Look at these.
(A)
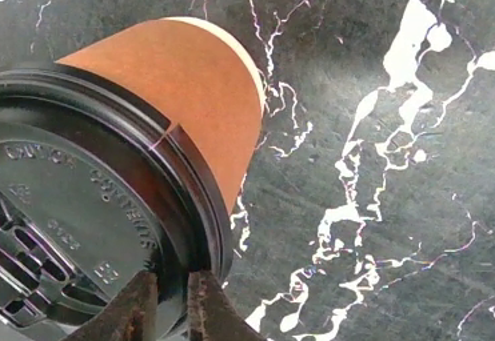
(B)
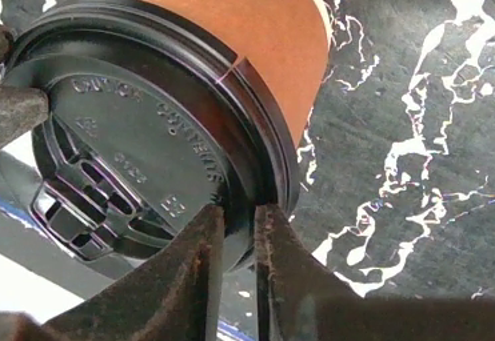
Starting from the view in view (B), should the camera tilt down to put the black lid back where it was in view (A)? no
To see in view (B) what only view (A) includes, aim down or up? up
